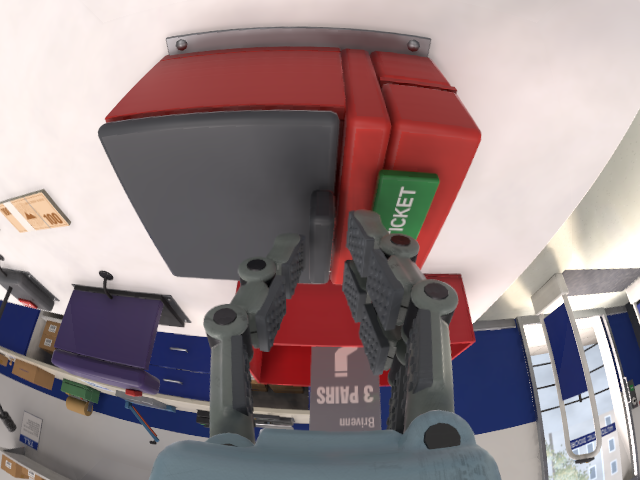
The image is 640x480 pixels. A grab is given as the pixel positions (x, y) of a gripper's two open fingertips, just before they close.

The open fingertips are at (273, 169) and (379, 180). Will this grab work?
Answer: No

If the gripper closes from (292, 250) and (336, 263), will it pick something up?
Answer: Yes

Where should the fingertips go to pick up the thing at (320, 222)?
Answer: [[289, 230], [351, 231]]

